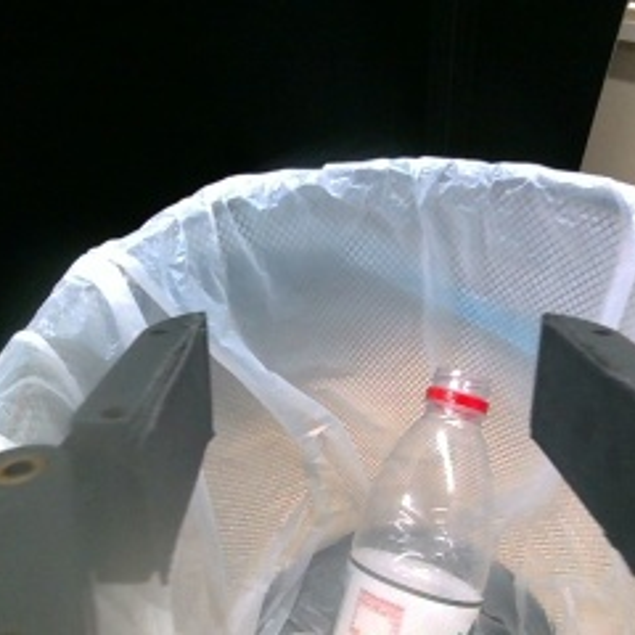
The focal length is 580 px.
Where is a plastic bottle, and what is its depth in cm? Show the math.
Pixel: (432, 517)
Opposite edges: (370, 496), (494, 524)
Apparent span = sqrt((494 - 370)**2 + (524 - 496)**2) = 127 px
Actual span ~ 6.2 cm
Distance from the camera = focal length * actual span / apparent span = 580 * 6.2 / 127 = 28.3 cm
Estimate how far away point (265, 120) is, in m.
1.140
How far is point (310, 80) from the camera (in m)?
1.152
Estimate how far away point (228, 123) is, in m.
1.095
